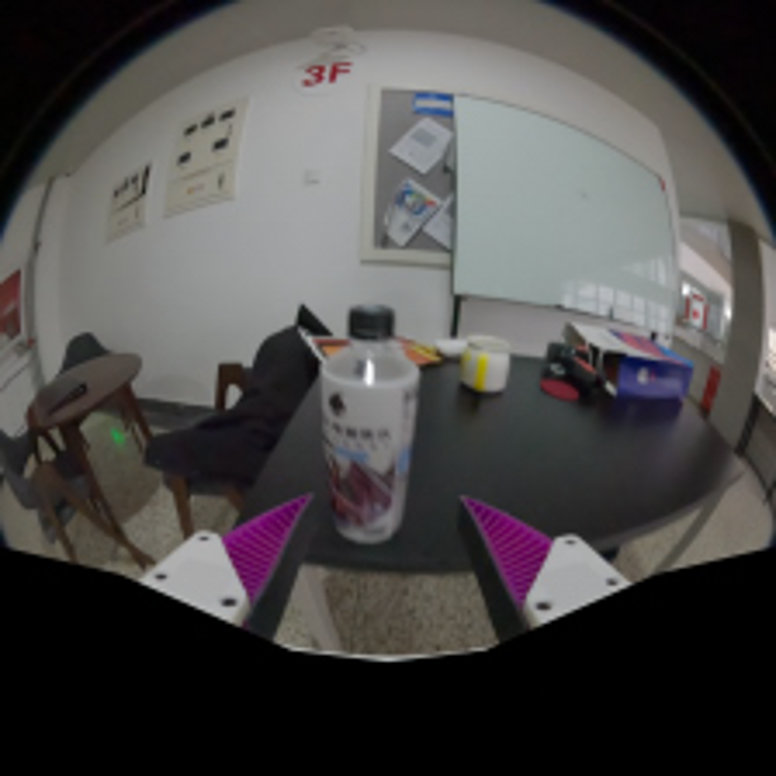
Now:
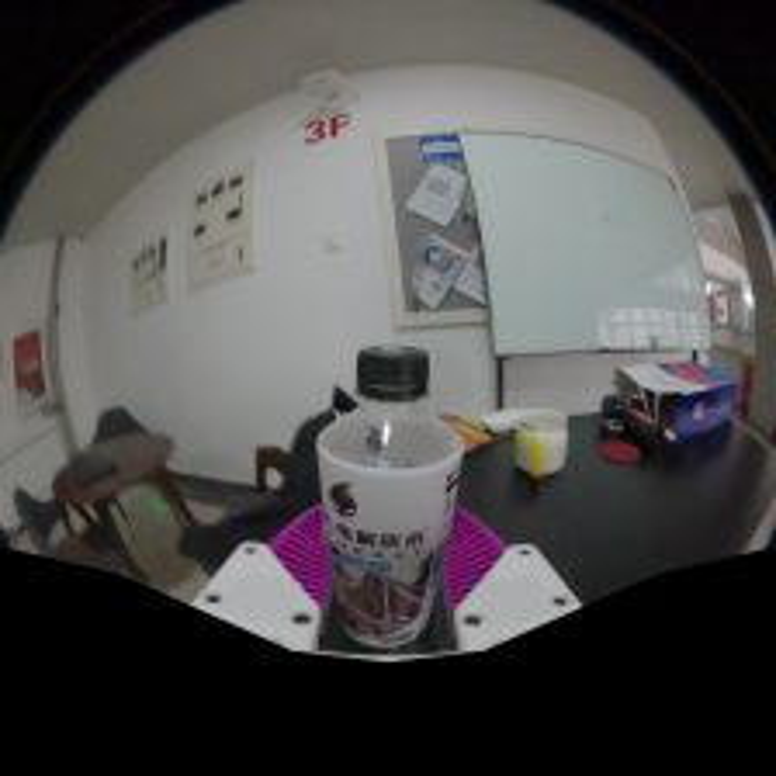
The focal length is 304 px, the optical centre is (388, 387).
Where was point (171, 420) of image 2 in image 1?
[135, 345]
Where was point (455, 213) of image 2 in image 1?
[436, 163]
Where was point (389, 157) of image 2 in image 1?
[382, 106]
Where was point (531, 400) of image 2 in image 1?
[484, 344]
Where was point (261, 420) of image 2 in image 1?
[222, 343]
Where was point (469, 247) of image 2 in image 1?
[443, 196]
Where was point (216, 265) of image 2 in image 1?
[196, 191]
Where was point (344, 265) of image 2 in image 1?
[321, 197]
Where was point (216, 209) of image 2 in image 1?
[203, 139]
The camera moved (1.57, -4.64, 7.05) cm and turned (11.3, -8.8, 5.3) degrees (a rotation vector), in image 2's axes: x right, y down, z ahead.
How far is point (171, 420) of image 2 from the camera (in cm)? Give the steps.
In image 1: (135, 345)
Lens distortion: too large to triangulate
Depth: about 179.4 cm
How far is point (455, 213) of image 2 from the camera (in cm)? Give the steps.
In image 1: (436, 163)
Lens distortion: too large to triangulate
Depth: about 120.1 cm
